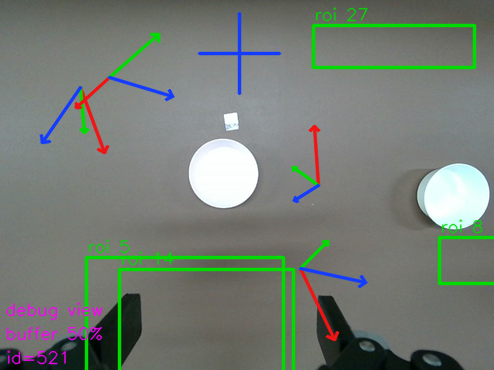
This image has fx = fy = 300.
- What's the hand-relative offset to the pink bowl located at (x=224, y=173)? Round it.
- I'd say 1in to the left, 2in up and 16in forward.
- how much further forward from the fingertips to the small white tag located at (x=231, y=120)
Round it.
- 16in forward.
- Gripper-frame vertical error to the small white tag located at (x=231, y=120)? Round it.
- A correction of 6in up.
